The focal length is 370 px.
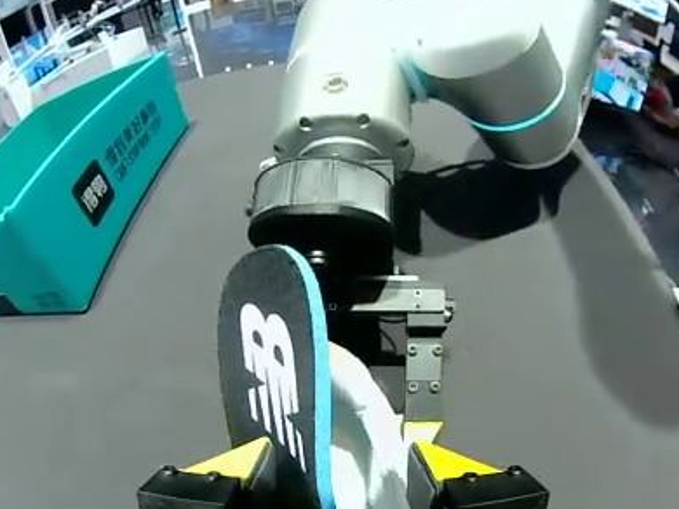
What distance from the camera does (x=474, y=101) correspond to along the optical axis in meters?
0.237

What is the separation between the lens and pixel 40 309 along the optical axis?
312 mm

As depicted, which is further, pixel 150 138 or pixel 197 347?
pixel 150 138

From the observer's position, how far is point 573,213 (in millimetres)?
346

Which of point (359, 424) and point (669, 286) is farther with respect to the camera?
point (669, 286)

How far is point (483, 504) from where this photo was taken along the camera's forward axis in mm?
68

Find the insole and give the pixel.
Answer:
[275, 389]

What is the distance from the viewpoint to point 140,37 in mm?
4124

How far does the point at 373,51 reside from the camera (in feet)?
0.754

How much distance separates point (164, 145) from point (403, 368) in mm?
446

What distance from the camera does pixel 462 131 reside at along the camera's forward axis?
462 mm

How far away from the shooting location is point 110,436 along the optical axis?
0.227 m

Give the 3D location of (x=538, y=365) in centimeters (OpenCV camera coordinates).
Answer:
(15.0, 7.9, 23.8)

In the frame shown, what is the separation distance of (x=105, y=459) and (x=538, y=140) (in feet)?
1.405

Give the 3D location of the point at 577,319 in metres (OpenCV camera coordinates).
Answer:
(0.199, 0.049, 0.260)

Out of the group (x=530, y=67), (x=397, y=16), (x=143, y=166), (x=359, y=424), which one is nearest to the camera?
(x=359, y=424)

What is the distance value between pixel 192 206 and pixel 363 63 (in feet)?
0.869

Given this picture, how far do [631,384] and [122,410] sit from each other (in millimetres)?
415
